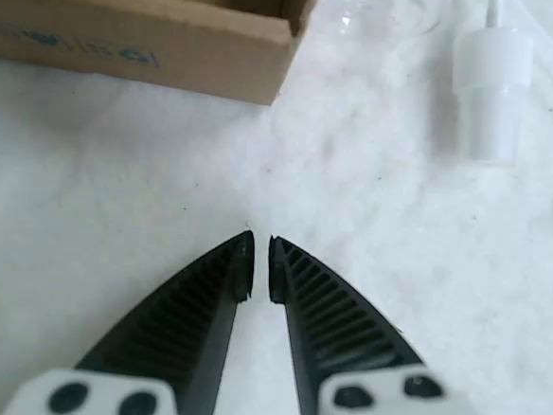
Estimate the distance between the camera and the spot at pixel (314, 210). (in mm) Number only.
146
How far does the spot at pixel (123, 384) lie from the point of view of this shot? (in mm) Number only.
76
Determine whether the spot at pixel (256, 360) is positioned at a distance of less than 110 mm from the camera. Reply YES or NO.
NO
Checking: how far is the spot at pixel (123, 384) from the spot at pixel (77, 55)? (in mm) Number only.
94
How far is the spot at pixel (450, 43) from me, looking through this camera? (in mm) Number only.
152
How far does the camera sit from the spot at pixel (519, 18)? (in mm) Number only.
153
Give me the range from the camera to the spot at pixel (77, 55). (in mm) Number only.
124
